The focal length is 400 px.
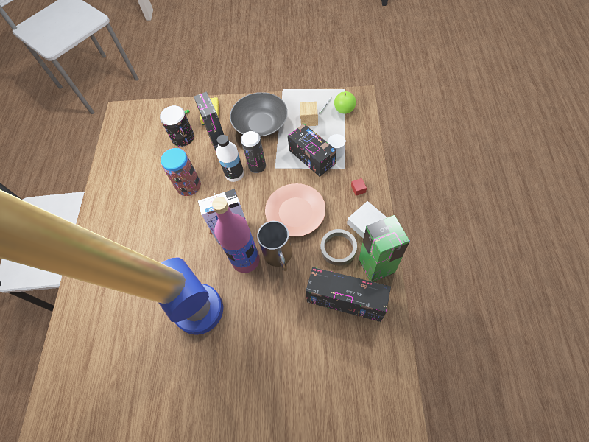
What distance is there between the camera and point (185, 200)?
115.3cm

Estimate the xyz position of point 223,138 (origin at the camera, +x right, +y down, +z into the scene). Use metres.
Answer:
(-0.188, -0.219, 1.045)

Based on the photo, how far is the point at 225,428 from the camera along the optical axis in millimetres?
873

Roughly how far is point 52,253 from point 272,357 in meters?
0.580

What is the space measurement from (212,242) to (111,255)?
496 mm

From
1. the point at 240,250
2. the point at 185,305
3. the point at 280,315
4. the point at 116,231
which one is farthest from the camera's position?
the point at 116,231

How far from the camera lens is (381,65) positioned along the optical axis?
2.648 meters

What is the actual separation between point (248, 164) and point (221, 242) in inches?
13.65

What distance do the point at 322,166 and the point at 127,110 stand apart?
0.711 meters

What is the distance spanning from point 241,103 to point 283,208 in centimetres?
39.9

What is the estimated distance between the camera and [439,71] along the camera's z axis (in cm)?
259.0

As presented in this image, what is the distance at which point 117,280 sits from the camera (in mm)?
620

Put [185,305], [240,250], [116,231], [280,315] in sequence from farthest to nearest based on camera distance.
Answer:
[116,231]
[280,315]
[240,250]
[185,305]

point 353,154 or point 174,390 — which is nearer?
point 174,390

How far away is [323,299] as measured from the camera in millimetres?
927

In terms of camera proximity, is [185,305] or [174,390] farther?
[174,390]

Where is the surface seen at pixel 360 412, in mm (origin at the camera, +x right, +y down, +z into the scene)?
(145, 422, 870)

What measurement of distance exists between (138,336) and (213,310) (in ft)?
0.669

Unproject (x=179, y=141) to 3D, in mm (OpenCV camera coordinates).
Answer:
(-355, -244, 1220)

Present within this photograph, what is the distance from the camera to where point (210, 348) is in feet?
3.134

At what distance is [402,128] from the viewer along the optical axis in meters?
2.395

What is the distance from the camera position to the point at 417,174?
2.239m

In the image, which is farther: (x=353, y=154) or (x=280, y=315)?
(x=353, y=154)
